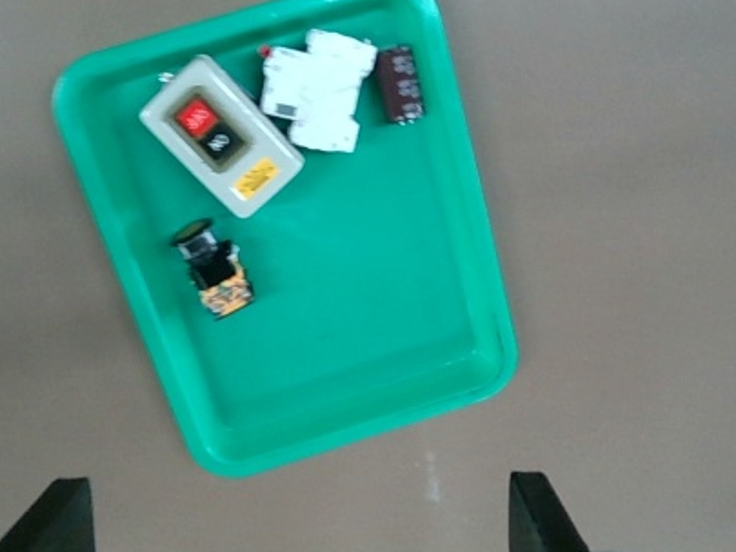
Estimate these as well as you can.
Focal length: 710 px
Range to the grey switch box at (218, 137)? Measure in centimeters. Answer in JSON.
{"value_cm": 44.4}

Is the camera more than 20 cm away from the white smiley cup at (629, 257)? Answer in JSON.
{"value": null}

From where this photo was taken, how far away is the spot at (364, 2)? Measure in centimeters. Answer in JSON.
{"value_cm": 46.4}

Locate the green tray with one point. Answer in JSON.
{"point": [362, 304]}

